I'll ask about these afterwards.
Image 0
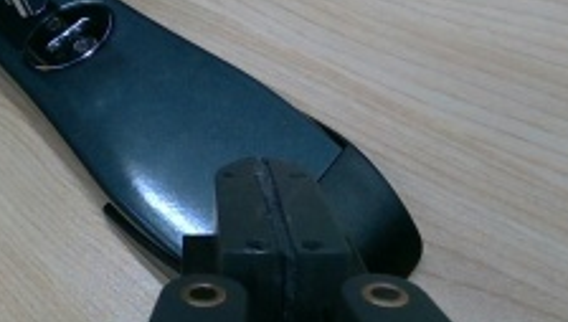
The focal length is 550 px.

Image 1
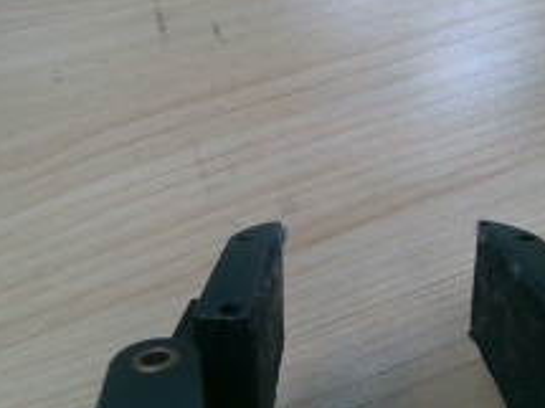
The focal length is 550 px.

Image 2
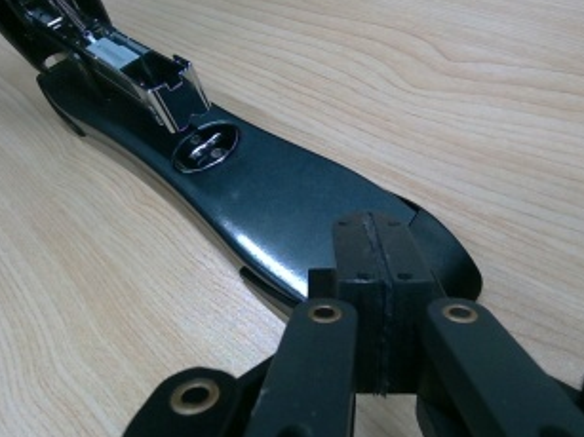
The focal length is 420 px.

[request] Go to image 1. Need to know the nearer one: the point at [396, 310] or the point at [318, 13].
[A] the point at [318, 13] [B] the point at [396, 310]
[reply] [B] the point at [396, 310]
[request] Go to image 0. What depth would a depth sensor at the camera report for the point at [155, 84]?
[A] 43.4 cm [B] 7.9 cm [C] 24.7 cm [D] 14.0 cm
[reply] [D] 14.0 cm
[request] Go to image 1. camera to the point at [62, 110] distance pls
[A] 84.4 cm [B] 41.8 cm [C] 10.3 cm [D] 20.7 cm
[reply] [D] 20.7 cm
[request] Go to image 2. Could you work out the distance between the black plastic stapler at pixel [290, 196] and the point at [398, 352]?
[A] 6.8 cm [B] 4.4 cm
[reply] [A] 6.8 cm
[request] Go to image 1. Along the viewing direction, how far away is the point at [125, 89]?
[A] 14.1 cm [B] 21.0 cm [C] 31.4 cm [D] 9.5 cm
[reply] [B] 21.0 cm
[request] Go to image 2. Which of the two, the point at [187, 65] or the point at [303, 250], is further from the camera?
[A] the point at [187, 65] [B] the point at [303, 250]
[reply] [A] the point at [187, 65]
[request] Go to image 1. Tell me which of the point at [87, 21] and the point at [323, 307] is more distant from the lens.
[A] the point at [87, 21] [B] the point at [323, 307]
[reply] [A] the point at [87, 21]
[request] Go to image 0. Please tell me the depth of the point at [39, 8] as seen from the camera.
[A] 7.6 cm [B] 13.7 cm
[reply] [B] 13.7 cm
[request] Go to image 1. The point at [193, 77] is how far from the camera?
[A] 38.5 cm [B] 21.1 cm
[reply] [B] 21.1 cm
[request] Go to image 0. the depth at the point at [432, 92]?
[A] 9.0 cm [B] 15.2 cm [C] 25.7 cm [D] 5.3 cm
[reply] [B] 15.2 cm
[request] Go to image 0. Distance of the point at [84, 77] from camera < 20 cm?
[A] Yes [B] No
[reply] [A] Yes
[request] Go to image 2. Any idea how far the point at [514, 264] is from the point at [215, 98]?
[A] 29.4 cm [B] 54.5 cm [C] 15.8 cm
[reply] [C] 15.8 cm
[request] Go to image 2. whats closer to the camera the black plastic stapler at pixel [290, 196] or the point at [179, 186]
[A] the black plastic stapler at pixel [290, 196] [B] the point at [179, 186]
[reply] [A] the black plastic stapler at pixel [290, 196]
